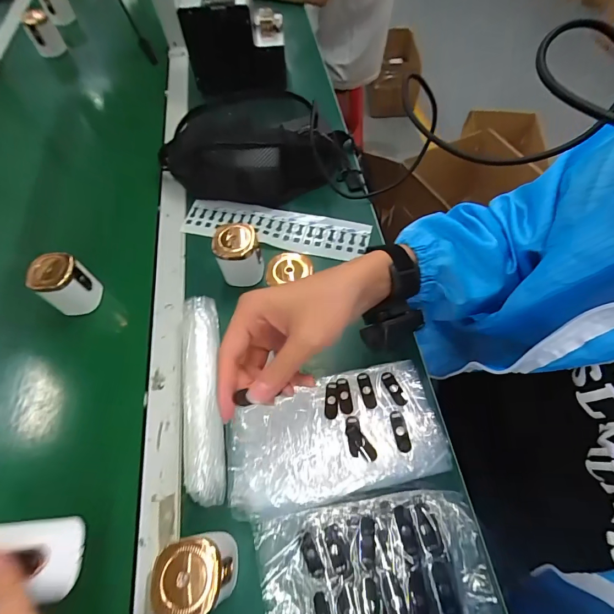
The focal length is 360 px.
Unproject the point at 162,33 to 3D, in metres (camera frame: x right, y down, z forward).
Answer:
(-0.334, -0.634, 0.823)

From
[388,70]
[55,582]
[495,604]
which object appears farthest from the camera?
[388,70]

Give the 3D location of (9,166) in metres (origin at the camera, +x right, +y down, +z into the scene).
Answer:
(-0.738, -0.349, 0.882)

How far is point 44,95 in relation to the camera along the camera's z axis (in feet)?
2.98

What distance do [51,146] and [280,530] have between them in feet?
3.60

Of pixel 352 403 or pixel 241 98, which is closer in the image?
pixel 352 403

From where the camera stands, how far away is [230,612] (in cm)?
33.4

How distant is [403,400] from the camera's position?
38.7cm

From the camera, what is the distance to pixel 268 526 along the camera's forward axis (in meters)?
0.34

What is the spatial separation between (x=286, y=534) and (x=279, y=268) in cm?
28.9

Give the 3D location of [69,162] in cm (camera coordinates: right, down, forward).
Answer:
(-65.4, -39.8, 97.8)

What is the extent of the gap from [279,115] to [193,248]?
0.31 meters

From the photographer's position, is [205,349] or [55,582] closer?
[55,582]

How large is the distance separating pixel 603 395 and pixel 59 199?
863 mm

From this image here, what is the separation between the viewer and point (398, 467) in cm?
35.3

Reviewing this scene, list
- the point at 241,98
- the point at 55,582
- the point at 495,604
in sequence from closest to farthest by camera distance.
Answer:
the point at 55,582, the point at 495,604, the point at 241,98

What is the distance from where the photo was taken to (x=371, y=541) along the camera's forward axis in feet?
1.09

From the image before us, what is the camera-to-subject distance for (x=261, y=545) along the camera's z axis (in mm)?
341

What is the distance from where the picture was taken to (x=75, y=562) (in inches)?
10.90

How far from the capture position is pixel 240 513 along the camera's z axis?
35.0cm

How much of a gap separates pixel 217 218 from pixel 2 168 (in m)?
0.70

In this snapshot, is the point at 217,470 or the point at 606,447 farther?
the point at 217,470

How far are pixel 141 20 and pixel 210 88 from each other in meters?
0.26
